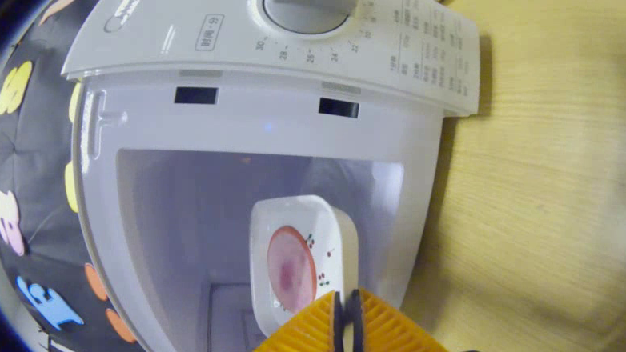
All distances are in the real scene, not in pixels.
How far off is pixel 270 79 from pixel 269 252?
18.7cm

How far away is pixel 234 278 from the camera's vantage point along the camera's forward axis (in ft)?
1.427

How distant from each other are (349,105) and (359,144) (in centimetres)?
2.7

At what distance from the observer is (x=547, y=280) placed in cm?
8.5

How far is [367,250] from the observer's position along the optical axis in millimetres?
199

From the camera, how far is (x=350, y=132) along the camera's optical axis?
0.469 ft

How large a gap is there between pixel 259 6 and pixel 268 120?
6.6 centimetres

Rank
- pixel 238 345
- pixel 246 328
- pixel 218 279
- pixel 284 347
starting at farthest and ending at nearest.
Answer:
pixel 218 279, pixel 246 328, pixel 238 345, pixel 284 347

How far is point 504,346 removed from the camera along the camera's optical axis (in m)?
0.094

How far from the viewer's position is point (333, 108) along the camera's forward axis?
0.142 meters

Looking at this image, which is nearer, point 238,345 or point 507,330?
point 507,330

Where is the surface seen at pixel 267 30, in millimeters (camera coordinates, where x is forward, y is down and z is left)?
(91, -69, 20)

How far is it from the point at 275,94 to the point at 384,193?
0.109 m

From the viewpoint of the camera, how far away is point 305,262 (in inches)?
7.18

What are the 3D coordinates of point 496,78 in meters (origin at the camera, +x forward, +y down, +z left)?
(0.129, -0.079, -0.122)

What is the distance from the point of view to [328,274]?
15.2 centimetres

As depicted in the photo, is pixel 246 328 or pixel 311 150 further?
pixel 246 328

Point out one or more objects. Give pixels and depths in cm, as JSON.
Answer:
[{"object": "pink ham slice", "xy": [288, 267], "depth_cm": 20.5}, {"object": "microwave", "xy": [255, 138], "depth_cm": 13.0}]
